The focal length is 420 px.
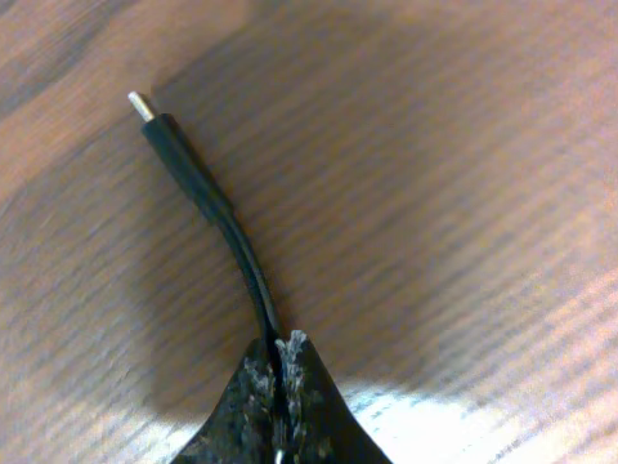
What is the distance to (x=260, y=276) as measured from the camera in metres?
0.10

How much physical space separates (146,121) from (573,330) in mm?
111

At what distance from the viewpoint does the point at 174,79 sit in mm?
96

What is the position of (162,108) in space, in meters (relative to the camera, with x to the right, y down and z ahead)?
(-0.035, -0.029, 0.096)

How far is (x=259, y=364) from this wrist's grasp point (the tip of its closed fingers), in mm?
18

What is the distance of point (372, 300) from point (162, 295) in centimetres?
5.0

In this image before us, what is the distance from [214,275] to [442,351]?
0.06 meters

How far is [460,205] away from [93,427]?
0.10m

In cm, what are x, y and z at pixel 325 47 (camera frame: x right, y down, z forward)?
(0.4, -4.2, 9.6)

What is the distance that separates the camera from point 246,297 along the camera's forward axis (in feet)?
0.32

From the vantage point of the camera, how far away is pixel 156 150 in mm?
95

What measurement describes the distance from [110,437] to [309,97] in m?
0.10

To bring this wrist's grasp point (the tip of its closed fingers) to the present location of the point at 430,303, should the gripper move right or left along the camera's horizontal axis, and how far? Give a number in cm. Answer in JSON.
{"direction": "right", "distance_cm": 3.7}

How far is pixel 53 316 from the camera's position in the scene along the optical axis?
98mm

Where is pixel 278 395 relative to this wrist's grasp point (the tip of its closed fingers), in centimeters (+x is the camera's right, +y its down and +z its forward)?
(0.4, -0.6, -2.3)

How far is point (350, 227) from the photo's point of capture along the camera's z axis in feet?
0.32

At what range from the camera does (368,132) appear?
9.8cm

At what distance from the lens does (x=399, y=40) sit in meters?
0.10

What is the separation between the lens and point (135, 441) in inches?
3.92

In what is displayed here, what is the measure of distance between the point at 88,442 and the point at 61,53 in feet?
0.32

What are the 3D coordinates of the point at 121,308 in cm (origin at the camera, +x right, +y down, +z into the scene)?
(-4.6, 1.9, 9.8)
